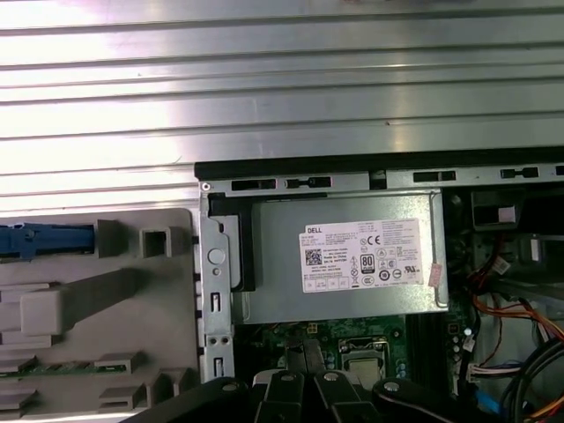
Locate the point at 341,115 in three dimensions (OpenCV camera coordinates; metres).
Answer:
(0.065, -0.111, 0.385)

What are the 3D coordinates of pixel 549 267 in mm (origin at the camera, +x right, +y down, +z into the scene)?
(286, 55, 370)

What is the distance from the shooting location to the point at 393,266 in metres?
0.22

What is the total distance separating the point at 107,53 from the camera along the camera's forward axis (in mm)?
381

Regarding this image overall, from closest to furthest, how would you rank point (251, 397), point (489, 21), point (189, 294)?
1. point (251, 397)
2. point (189, 294)
3. point (489, 21)

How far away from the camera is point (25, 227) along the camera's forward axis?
0.800 ft

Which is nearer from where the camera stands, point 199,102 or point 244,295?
point 244,295

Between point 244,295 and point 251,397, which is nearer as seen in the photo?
point 251,397

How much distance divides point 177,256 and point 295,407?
0.30 metres

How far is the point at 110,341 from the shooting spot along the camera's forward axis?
1.190 feet

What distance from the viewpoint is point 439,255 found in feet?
0.73

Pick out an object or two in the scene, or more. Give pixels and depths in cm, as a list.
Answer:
- power supply (345, 261): 22.0 cm

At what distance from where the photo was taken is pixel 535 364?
0.978 feet

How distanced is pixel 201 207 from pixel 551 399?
422 millimetres

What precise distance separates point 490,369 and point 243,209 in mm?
292

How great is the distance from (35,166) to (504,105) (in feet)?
1.72

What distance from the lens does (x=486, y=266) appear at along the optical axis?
0.32 m

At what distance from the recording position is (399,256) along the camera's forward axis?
0.725ft
